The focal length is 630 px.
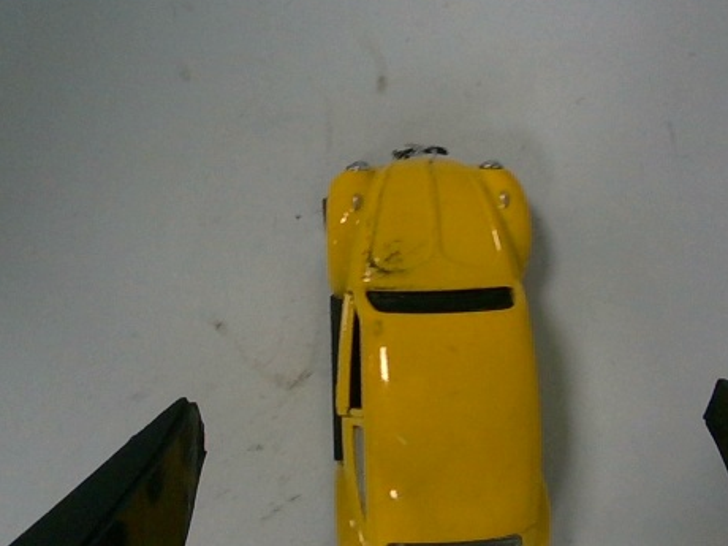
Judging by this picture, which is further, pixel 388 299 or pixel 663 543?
pixel 663 543

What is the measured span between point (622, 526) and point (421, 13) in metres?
0.150

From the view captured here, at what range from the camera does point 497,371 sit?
0.407 ft

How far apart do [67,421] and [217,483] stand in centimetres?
4.0

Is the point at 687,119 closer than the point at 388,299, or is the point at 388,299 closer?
the point at 388,299

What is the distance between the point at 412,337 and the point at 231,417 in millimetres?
59

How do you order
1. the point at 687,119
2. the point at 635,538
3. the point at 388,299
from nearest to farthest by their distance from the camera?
the point at 388,299
the point at 635,538
the point at 687,119

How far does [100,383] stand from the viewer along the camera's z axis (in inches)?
6.17

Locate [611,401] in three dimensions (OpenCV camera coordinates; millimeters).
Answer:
(65, 34, 163)

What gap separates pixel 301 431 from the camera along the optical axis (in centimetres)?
15.8

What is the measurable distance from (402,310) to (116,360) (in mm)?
78

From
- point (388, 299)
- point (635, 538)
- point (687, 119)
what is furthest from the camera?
point (687, 119)

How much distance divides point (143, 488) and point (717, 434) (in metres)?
0.085

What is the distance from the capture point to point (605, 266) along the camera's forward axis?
0.559 feet

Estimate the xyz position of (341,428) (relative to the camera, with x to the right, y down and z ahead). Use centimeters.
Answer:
(-0.5, 3.3, 13.5)

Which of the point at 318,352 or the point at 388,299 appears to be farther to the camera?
the point at 318,352

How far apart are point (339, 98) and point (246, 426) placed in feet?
0.299

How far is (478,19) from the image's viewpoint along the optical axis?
183mm

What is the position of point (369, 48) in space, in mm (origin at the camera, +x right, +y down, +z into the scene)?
(2, -64, 179)

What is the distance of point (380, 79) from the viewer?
17.7 centimetres

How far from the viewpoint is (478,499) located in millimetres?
120

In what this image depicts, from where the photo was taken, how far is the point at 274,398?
159 mm

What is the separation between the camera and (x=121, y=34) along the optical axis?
175 millimetres
